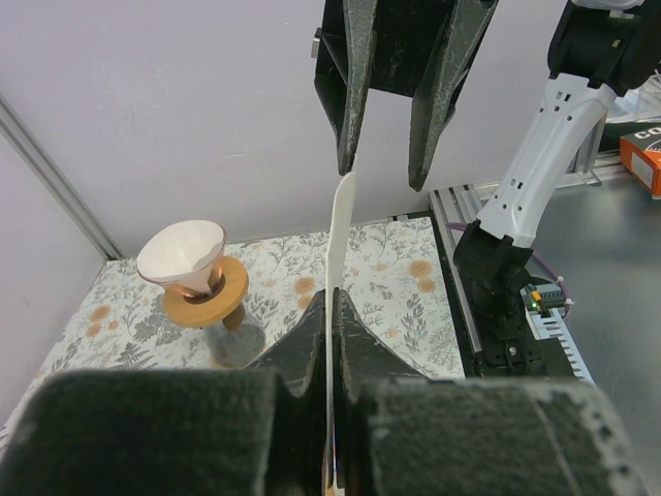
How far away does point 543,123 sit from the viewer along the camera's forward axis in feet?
1.476

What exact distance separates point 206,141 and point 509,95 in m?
0.556

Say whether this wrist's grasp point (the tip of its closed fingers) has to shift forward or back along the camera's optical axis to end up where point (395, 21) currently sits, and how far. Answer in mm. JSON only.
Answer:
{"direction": "forward", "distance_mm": 47}

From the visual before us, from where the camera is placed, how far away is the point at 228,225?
0.890m

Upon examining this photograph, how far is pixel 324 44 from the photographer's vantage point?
0.197 metres

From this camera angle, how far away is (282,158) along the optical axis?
783 millimetres

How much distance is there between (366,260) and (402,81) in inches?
20.70

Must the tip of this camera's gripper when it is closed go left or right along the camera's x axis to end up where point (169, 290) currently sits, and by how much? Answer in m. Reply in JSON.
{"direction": "left", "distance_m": 0.229}

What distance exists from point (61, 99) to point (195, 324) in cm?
50.4

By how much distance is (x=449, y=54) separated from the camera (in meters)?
0.163

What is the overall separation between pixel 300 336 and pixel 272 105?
680 millimetres

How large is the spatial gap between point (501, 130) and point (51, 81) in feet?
2.619

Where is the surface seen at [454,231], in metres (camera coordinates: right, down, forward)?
(0.213, -0.031, 0.731)

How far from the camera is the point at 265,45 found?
25.50 inches

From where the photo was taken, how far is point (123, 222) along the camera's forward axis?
0.884m

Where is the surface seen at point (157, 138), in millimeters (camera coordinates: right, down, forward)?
(-335, -206, 752)

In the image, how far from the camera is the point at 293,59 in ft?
2.174

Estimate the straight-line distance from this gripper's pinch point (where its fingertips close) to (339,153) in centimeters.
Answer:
6.5

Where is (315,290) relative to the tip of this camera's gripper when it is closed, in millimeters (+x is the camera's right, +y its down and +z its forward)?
(-35, 52, 553)

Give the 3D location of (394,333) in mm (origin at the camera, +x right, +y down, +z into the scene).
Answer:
(86, 126, 606)

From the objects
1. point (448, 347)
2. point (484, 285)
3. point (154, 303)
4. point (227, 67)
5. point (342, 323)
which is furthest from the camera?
point (154, 303)

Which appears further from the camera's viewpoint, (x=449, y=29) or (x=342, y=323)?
(x=449, y=29)

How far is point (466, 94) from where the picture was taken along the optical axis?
0.707m

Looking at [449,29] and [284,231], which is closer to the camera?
[449,29]

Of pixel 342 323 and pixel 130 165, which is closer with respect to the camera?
pixel 342 323

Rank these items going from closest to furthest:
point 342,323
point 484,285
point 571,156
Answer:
point 342,323 < point 571,156 < point 484,285

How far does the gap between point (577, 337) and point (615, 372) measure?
0.059 meters
